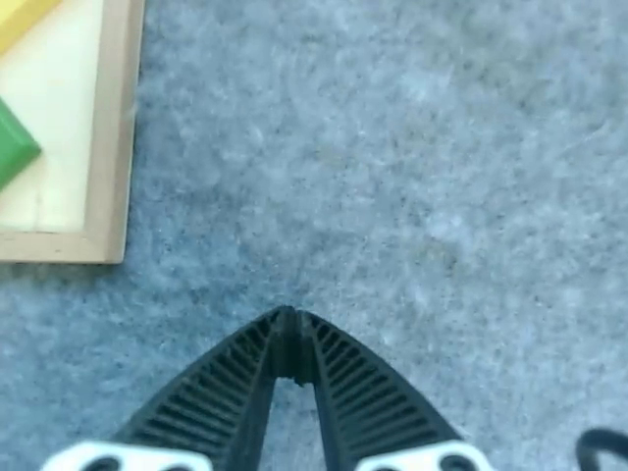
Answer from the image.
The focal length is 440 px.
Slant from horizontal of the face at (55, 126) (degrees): 1
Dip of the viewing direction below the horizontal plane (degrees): 80
